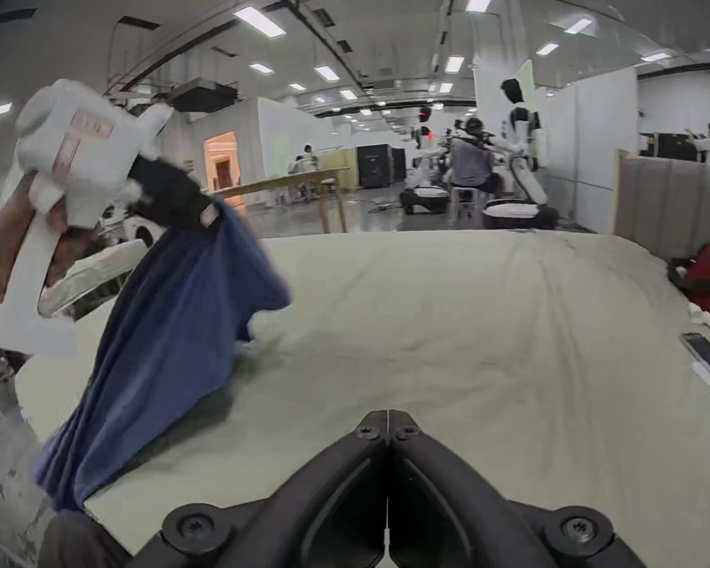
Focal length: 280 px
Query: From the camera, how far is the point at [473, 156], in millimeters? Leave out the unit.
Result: 2500
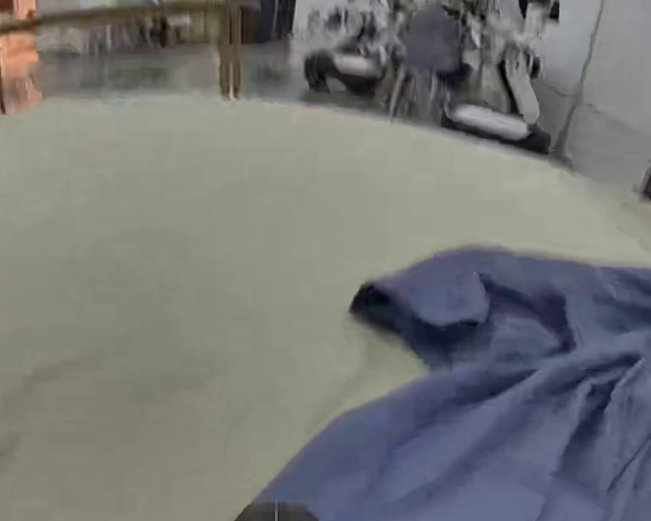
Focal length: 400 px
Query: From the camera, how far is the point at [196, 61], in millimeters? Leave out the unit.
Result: 4877
